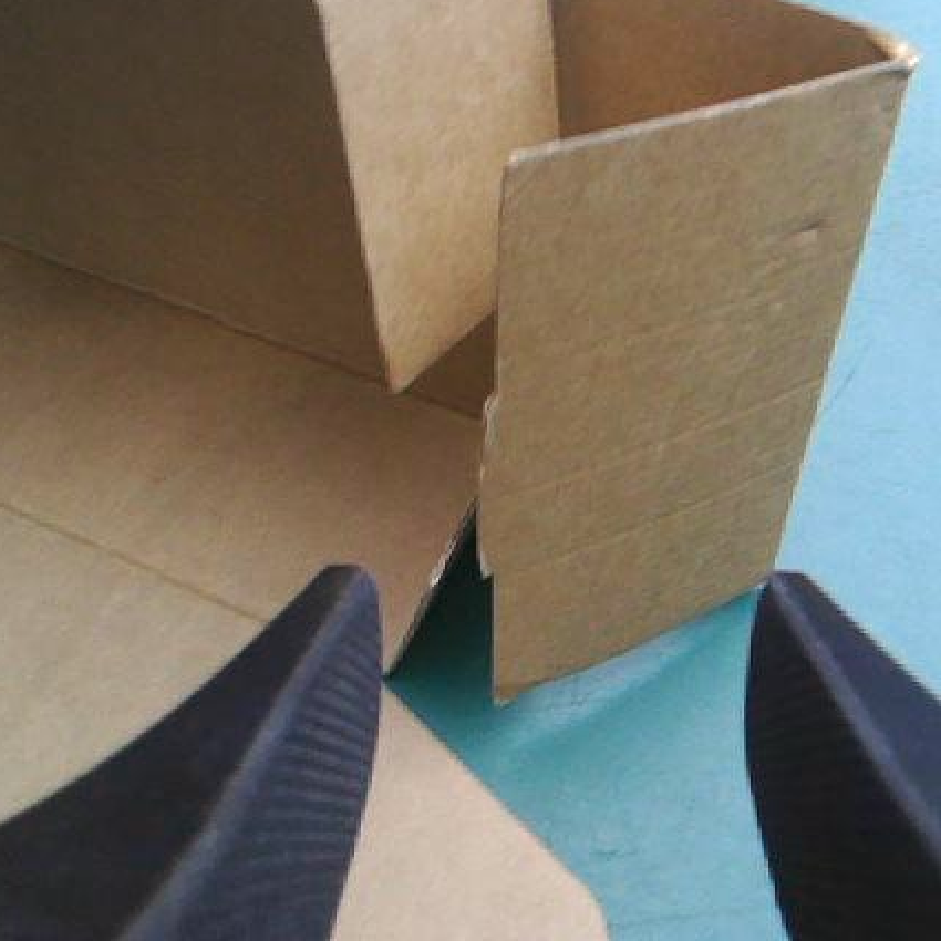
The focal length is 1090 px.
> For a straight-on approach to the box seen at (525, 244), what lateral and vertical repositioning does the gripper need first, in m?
left: 0.007 / up: 0.017
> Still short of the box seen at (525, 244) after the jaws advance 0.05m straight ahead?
yes
